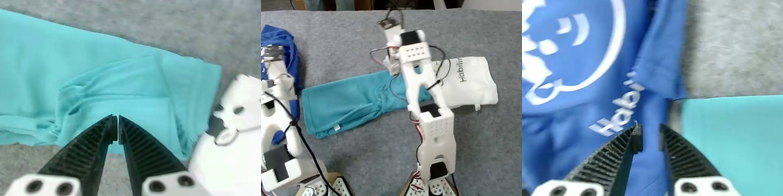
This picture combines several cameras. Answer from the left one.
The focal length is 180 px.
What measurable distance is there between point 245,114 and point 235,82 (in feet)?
0.111

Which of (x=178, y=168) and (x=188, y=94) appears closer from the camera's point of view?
(x=178, y=168)

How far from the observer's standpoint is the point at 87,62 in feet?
0.589

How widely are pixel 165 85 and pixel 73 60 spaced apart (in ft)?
0.300

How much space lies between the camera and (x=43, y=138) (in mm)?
199

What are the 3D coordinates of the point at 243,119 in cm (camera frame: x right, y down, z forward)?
(11.4, 2.3, 18.3)

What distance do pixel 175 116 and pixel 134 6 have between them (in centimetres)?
11.0

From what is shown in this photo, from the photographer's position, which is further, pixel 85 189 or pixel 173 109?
pixel 173 109

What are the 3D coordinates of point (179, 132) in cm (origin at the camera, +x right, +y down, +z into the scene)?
(5.2, 3.6, 18.6)

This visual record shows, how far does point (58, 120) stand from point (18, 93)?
0.164 feet

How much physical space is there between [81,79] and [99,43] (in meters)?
0.038

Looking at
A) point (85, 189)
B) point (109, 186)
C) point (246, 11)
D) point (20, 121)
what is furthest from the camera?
point (109, 186)

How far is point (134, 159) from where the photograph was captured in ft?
0.304

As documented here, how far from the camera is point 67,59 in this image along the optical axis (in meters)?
0.180

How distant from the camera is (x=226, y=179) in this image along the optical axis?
7.96 inches

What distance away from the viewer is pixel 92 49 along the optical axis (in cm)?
17.7

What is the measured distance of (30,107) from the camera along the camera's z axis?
193 millimetres

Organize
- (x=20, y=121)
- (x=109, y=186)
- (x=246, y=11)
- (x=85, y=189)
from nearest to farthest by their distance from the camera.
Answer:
1. (x=85, y=189)
2. (x=246, y=11)
3. (x=20, y=121)
4. (x=109, y=186)

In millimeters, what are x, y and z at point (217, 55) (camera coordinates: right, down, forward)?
(87, -39, 180)

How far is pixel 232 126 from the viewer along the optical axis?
7.37 inches

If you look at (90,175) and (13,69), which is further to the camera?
(13,69)

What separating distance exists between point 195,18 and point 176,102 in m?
0.079

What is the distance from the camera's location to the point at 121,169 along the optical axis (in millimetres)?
224
